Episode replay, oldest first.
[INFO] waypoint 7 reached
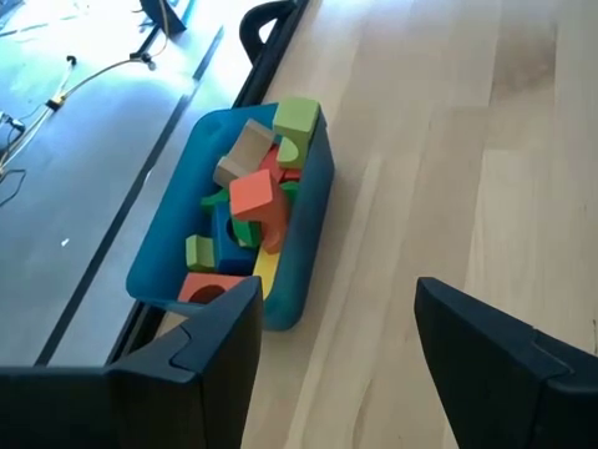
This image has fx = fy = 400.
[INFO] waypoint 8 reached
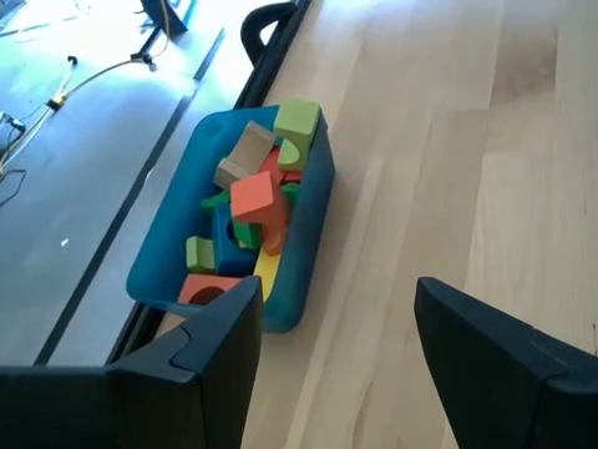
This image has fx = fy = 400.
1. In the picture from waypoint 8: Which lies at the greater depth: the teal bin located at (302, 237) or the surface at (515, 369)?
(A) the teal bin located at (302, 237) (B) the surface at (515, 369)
(A) the teal bin located at (302, 237)
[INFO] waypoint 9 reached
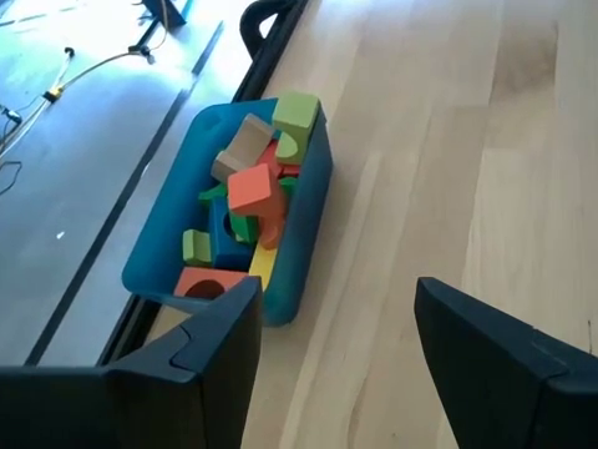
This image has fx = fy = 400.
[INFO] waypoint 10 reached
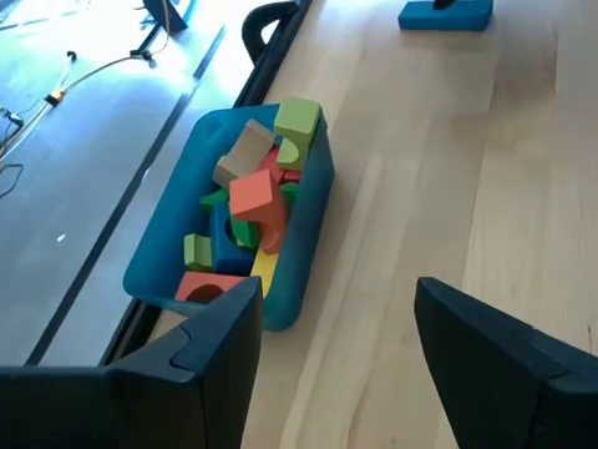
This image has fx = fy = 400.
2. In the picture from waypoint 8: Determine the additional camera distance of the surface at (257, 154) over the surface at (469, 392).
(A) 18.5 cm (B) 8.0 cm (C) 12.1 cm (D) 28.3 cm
(D) 28.3 cm
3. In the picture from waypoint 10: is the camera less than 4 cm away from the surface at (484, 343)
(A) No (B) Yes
(A) No
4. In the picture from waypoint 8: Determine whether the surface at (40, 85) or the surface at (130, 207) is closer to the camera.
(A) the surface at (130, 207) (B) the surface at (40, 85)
(A) the surface at (130, 207)
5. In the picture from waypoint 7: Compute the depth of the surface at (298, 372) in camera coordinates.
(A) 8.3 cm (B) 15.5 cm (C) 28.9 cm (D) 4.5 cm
(C) 28.9 cm
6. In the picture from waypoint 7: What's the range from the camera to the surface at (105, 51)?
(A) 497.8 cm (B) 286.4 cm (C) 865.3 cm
(B) 286.4 cm
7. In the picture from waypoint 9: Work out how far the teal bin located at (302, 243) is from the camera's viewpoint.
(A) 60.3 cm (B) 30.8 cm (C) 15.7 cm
(B) 30.8 cm
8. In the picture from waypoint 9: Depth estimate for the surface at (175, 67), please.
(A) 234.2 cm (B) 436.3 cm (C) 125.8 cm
(A) 234.2 cm
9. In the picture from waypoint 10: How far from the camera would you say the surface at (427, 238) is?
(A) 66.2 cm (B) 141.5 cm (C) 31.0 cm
(C) 31.0 cm
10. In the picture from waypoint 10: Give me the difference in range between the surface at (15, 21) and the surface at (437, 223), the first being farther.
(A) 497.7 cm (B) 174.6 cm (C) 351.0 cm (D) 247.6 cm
(C) 351.0 cm
